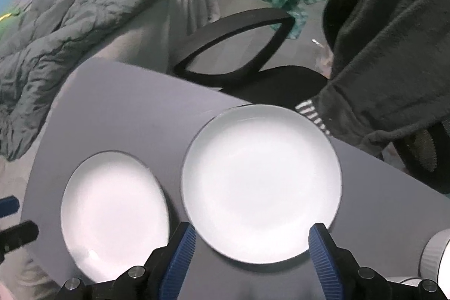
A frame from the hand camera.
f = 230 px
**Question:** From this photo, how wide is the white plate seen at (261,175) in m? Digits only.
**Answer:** 0.167

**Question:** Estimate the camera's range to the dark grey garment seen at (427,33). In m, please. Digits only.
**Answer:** 0.238

